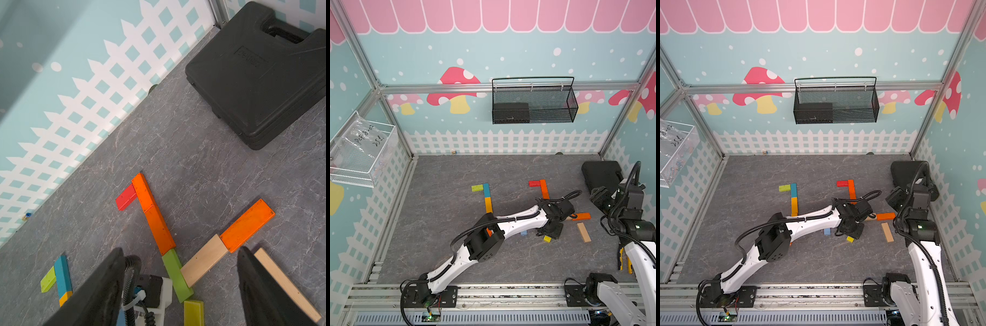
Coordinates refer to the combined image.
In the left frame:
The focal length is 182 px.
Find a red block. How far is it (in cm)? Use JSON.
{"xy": [127, 199], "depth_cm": 43.5}
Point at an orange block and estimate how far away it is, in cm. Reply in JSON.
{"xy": [247, 225], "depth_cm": 28.7}
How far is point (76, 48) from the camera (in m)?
0.437
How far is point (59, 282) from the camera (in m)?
0.456
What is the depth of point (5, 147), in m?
0.511
